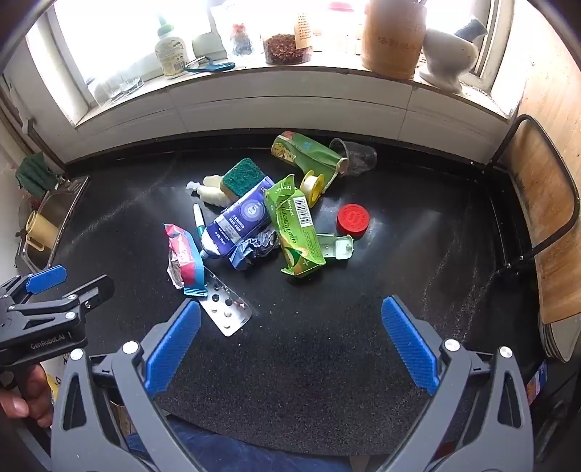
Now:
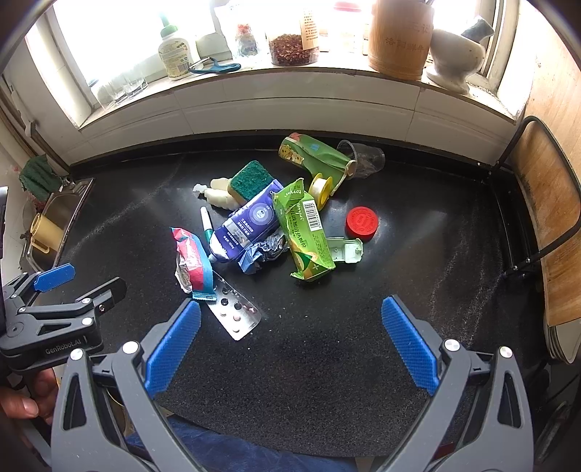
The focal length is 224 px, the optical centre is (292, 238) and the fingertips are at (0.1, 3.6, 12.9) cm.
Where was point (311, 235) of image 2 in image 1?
[302, 231]
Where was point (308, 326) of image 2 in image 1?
[299, 322]
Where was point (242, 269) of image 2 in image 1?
[232, 265]
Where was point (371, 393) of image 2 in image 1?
[363, 391]
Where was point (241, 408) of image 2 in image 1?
[232, 405]
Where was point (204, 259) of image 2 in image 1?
[196, 255]
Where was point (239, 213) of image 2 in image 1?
[230, 210]
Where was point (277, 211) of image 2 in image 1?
[268, 207]
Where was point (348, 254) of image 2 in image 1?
[339, 250]
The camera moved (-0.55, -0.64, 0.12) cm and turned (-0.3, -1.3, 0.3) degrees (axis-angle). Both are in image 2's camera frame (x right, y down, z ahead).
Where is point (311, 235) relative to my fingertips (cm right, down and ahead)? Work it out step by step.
Same point in image 1: (302, 231)
Lens distortion: small
Without the rotation = (302, 231) rotated by (0.3, 1.3, -0.3) degrees = (307, 230)
Shift in y = 230 - 235 = -5 px, too small to triangulate
Depth ≈ 28.2 cm
Right of the camera = (x - centre x) * depth / focal length = (311 - 292) * 28.2 / 224 = 2.4 cm
Down from the camera = (y - centre y) * depth / focal length = (235 - 238) * 28.2 / 224 = -0.4 cm
From the fingertips = (right, down, depth) - fingertips = (2.4, -0.4, 28.2) - (0.1, 3.6, 12.9) = (2.3, -4.0, 15.3) cm
Would the fingertips close on that exact spot? no
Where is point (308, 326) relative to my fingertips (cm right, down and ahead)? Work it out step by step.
Same point in image 1: (299, 322)
Lens distortion: small
Without the rotation = (299, 322) rotated by (0.3, 1.3, -0.3) degrees = (305, 321)
Shift in y = 321 - 326 = -5 px, too small to triangulate
Depth ≈ 27.8 cm
Right of the camera ≈ 2.1 cm
Down from the camera ≈ 11.6 cm
From the fingertips = (right, down, depth) - fingertips = (2.1, 11.6, 27.8) - (0.1, 3.6, 12.9) = (2.0, 8.0, 14.9) cm
Would the fingertips close on that exact spot? no
